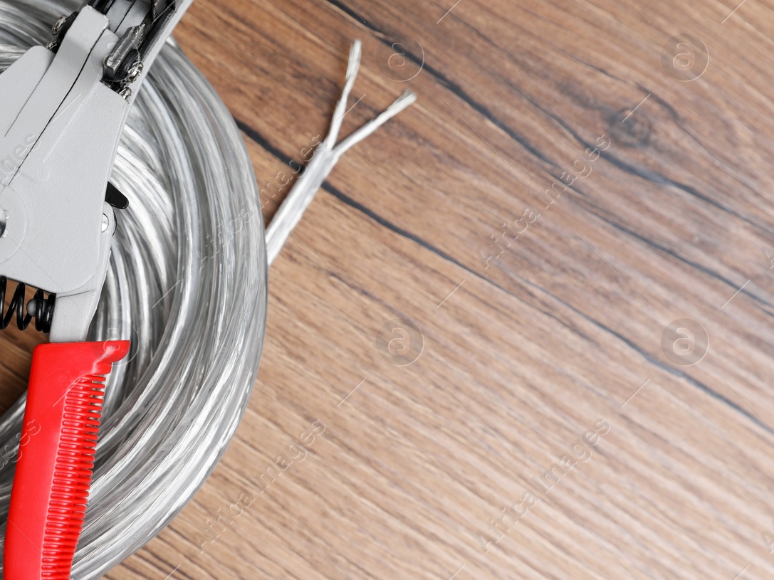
Q: Find the depth of the exposed wire end. Reply in plain English.
A: Roughly 0.247 meters from the viewpoint.
Q: How long is the exposed wire end physically? Reply in plain English.
A: It comes to about 0.062 meters.
Q: Determine the physical width of the exposed wire end. Reply in plain English.
A: Somewhere near 0.006 meters.
